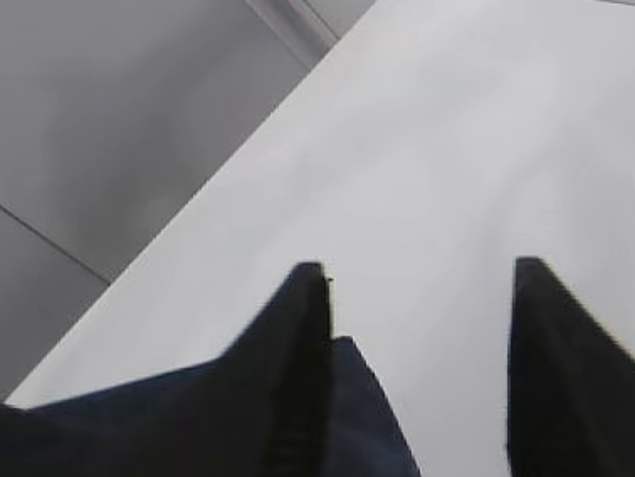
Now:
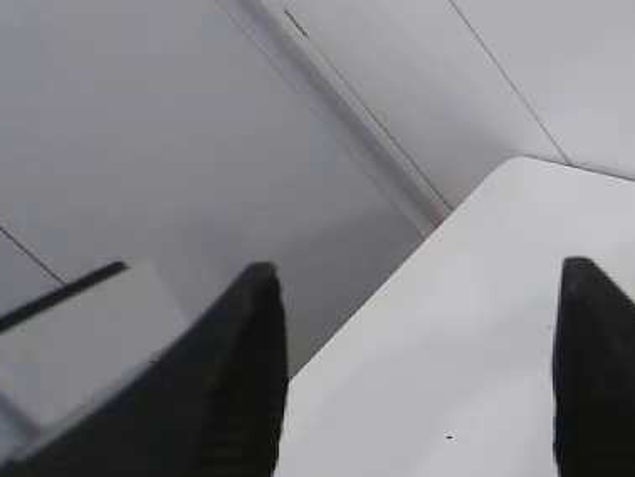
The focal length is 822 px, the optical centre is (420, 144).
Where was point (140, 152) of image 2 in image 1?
out of view
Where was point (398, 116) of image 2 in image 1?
out of view
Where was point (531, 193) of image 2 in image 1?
[426, 15]
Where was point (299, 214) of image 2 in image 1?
[176, 55]
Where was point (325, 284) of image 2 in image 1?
[210, 132]
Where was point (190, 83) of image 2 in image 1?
out of view
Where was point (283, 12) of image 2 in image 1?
out of view
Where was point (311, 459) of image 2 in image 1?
[181, 310]
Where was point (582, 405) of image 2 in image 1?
on the gripper
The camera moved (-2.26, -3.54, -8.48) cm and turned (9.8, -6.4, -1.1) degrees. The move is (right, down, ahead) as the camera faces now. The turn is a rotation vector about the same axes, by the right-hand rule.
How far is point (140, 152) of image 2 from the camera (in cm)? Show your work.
Same point in image 1: out of view, so can't triangulate
Estimated depth ≈ 115.1 cm
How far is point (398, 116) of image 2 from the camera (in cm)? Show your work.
Same point in image 1: out of view, so can't triangulate
Estimated depth ≈ 108.4 cm
